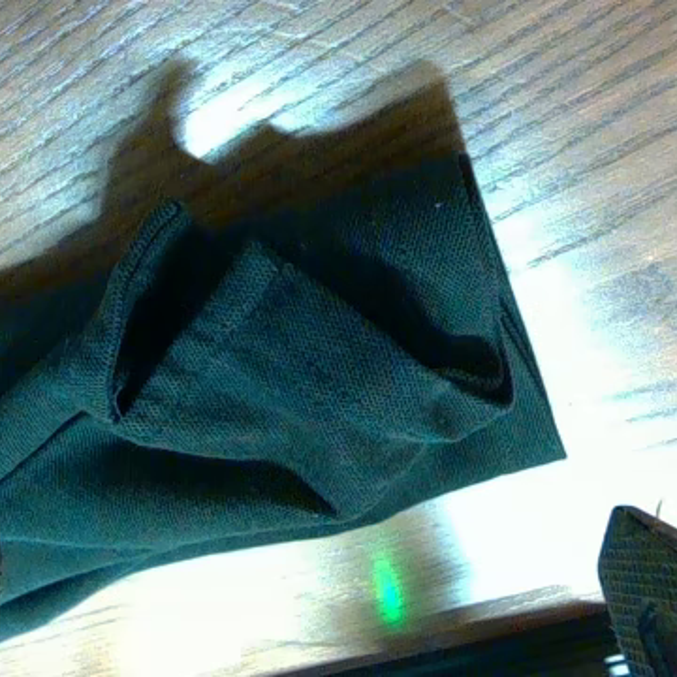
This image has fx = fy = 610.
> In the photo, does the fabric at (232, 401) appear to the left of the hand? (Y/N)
Y
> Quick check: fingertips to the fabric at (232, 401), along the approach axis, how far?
around 3.5 centimetres
